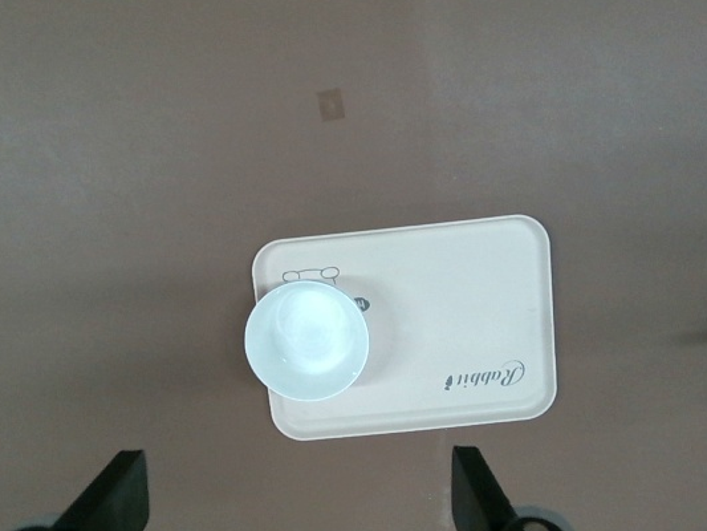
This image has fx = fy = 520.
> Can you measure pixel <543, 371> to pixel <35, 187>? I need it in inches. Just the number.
22.3
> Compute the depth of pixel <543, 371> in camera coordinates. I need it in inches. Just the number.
21.8
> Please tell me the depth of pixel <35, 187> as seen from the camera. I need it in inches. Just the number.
20.4
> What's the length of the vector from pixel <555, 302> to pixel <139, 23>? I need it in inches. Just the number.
20.0
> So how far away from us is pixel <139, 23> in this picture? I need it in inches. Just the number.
19.5
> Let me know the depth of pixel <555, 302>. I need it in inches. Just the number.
21.4
